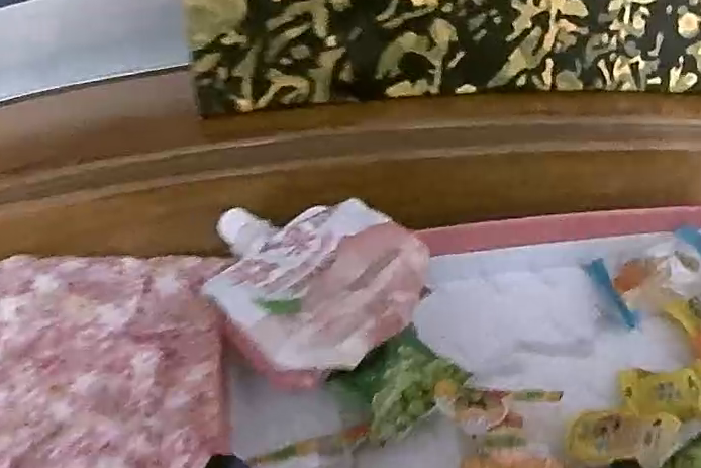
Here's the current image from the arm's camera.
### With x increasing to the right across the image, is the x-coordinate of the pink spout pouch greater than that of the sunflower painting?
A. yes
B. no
B.

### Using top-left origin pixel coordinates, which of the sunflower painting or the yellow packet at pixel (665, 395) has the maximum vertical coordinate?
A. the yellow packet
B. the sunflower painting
A.

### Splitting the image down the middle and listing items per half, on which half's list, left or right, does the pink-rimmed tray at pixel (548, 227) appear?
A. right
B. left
A.

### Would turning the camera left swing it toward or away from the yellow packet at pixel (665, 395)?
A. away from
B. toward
A.

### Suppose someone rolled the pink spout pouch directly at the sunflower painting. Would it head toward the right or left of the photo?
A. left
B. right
B.

